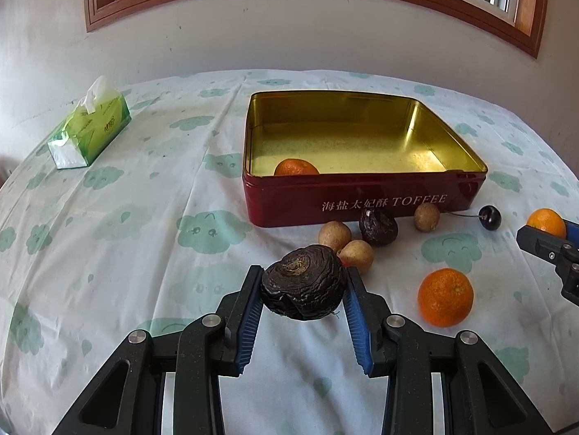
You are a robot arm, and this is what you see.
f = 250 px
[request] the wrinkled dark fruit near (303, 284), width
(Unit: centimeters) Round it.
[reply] The width across the wrinkled dark fruit near (303, 284) works out to 4 cm.
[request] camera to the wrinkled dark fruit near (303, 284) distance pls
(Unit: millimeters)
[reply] From the lens, the wrinkled dark fruit near (303, 284) is about 100 mm away.
